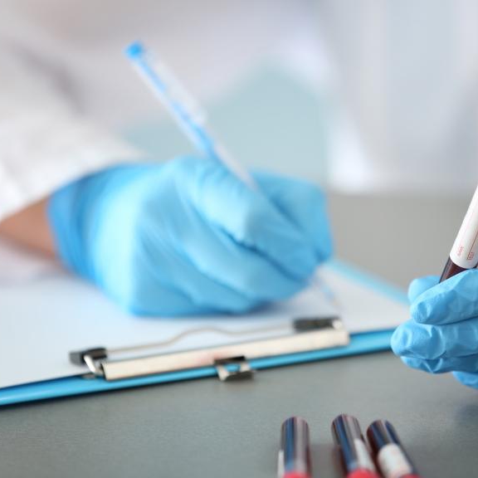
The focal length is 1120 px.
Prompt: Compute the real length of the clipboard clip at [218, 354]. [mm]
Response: 113 millimeters

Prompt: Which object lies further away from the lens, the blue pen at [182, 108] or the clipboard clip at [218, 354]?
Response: the blue pen

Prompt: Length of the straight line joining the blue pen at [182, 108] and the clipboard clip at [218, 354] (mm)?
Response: 160 millimeters

